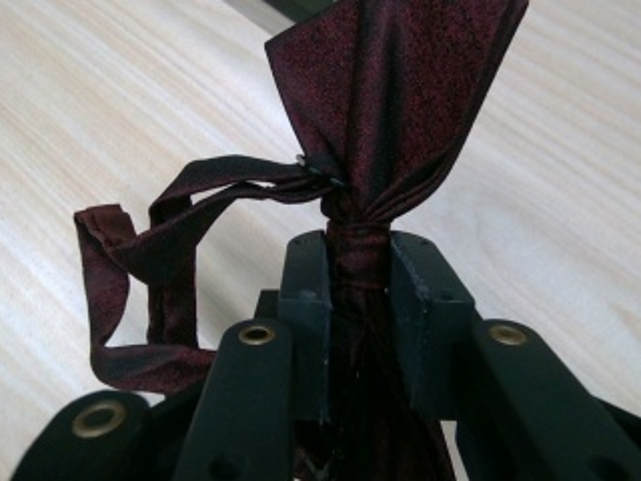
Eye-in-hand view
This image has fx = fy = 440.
Input: If I'm looking through this camera, how far away is the knot at (357, 241)? Reply in plain English.
Output: 9.6 centimetres.
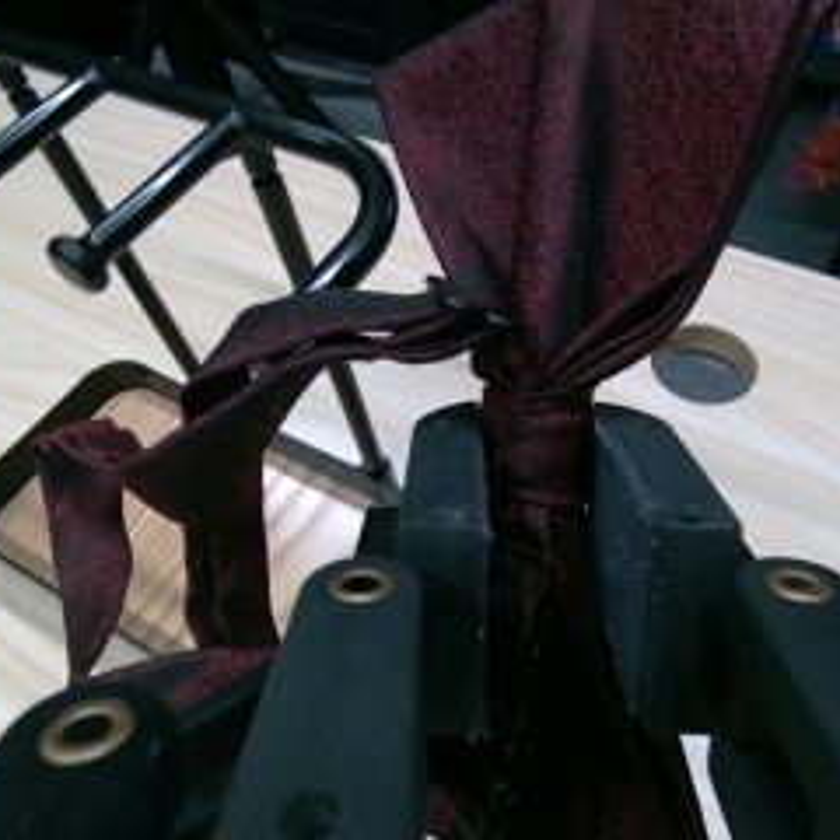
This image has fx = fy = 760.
Input: If I'm looking through this camera, how far away is the knot at (537, 421)? Reply in plain English.
Output: 9.5 centimetres.
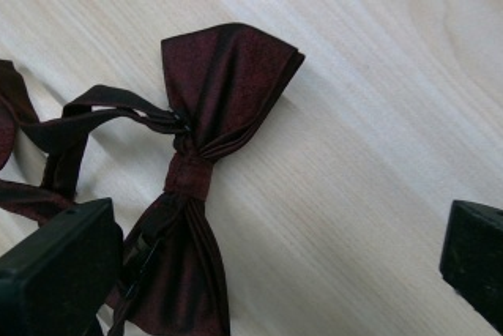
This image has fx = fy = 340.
Input: If I'm looking through this camera, how far away is the knot? Reply in plain English.
Output: 12.8 centimetres.
